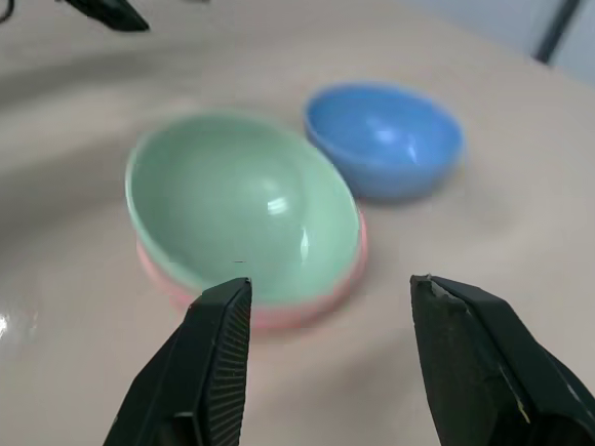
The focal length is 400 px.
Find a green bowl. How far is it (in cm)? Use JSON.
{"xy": [233, 197], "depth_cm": 27.0}
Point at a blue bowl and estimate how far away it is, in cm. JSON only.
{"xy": [393, 144], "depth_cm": 39.3}
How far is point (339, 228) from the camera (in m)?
0.260
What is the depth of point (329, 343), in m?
0.254
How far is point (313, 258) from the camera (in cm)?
26.2
